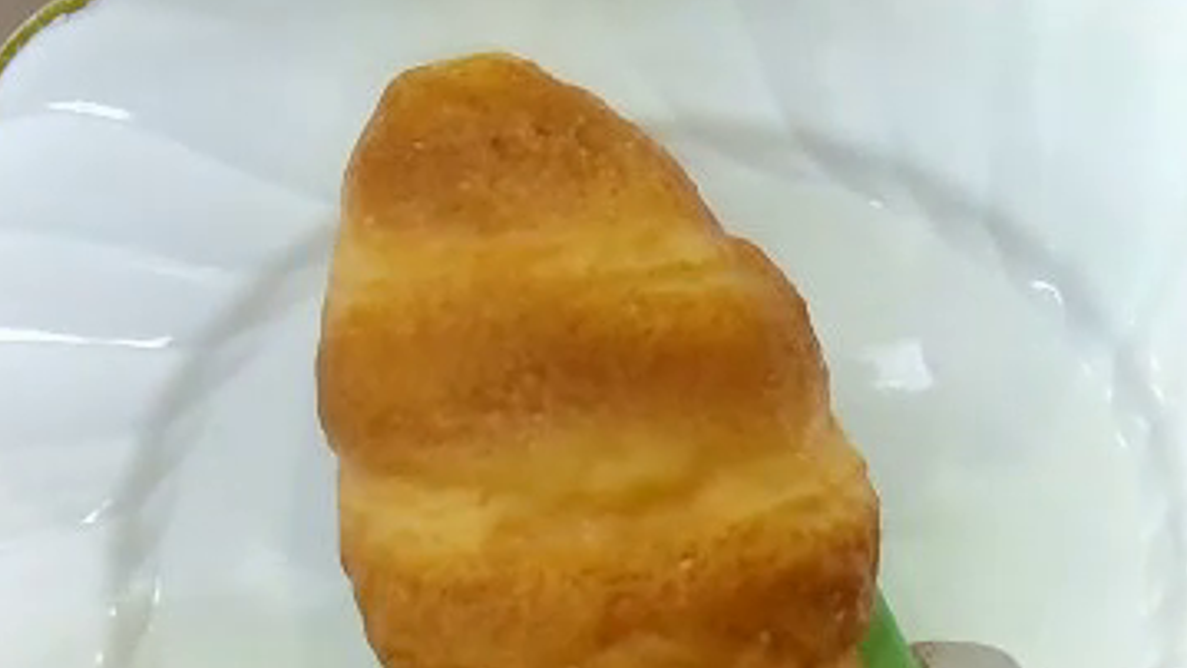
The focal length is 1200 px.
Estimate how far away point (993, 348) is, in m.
0.137
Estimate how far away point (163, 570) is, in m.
0.146
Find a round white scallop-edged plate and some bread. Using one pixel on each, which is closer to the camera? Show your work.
Round white scallop-edged plate: at (1063, 203), depth ~ 13.1 cm
Bread: at (606, 507), depth ~ 10.2 cm
Depths: 10.2 < 13.1
Answer: bread
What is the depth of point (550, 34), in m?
0.127
